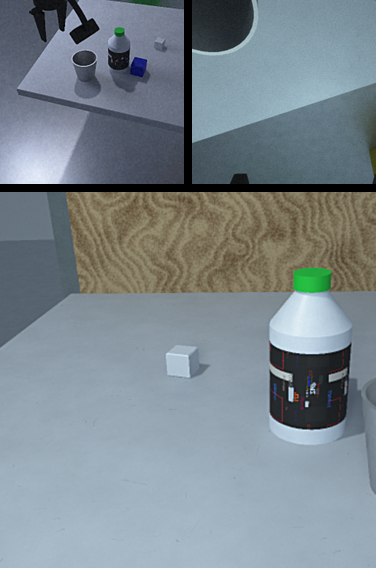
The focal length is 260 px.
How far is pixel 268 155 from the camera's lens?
1.596m

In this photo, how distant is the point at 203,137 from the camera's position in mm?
416

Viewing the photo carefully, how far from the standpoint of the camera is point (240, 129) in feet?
4.706

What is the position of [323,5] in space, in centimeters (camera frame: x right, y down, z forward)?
(3.8, -8.4, 25.2)

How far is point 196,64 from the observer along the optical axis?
31.5 centimetres

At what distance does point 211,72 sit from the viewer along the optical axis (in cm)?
32.3

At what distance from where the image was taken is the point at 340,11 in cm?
25.4

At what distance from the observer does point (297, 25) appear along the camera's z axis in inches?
10.59

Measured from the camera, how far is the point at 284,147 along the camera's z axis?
60.29 inches

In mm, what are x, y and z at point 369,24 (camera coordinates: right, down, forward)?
(87, -70, 261)

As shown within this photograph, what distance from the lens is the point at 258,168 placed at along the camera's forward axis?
171.0 cm

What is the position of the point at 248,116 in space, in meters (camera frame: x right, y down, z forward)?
(-0.049, 0.035, 0.375)
